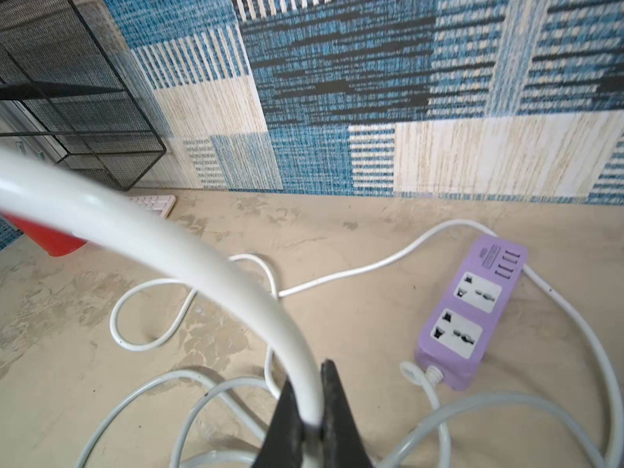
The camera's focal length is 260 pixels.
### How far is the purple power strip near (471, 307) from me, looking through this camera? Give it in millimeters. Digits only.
251

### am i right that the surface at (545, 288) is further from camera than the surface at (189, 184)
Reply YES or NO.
NO.

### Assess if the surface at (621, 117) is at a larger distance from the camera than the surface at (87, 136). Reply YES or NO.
NO.

